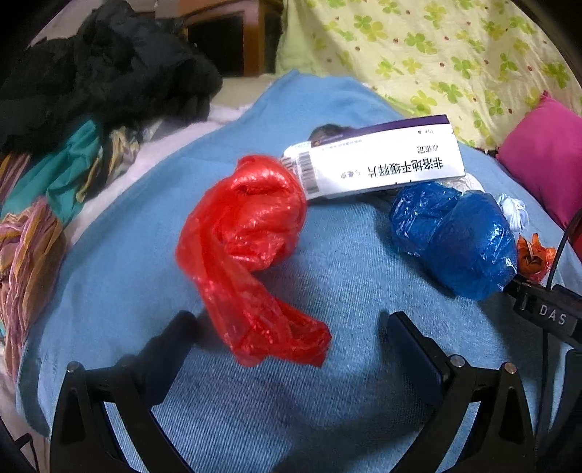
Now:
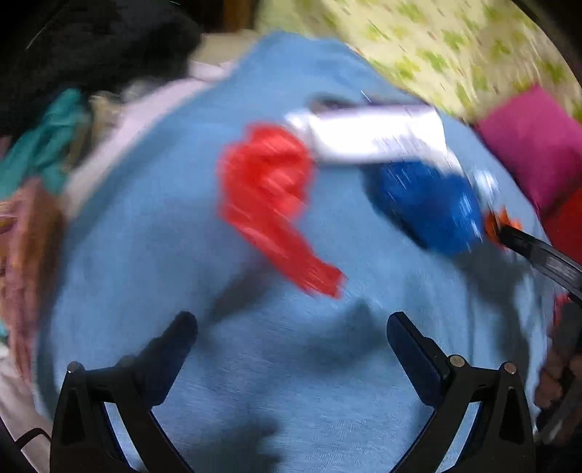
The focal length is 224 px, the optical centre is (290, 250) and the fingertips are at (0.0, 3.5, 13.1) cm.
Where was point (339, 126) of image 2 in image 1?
[338, 153]
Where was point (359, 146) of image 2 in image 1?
[363, 177]
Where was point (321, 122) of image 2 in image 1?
[317, 150]
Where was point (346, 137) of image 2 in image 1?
[347, 166]
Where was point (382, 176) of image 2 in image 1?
[395, 211]
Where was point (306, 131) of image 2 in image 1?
[300, 161]
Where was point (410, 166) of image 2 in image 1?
[425, 195]
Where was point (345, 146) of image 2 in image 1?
[347, 177]
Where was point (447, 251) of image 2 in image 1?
[476, 297]
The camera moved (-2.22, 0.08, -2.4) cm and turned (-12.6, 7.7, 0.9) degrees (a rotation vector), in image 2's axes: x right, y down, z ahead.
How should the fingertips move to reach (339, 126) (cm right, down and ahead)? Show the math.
Match in image 1: (338, 153)
Lens distortion: too large to triangulate
Estimated depth ~ 14.0 cm
Right of the camera ~ 3.5 cm
Down from the camera ~ -8.8 cm
From the fingertips = (right, down, depth) - fingertips = (3.5, -8.8, 14.0) - (0.0, 3.5, 13.1) = (3.5, -12.3, 0.9) cm
If I closed now, would that point be between the fingertips? no
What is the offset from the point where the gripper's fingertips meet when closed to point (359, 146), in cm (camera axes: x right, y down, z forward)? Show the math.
Match in image 1: (363, 177)
Lens distortion: too large to triangulate
Estimated depth ~ 14.3 cm
Right of the camera ~ 5.0 cm
Down from the camera ~ -7.4 cm
From the fingertips = (right, down, depth) - fingertips = (5.0, -7.4, 14.3) - (0.0, 3.5, 13.1) = (5.0, -10.9, 1.2) cm
If I closed now, would that point be between the fingertips? no
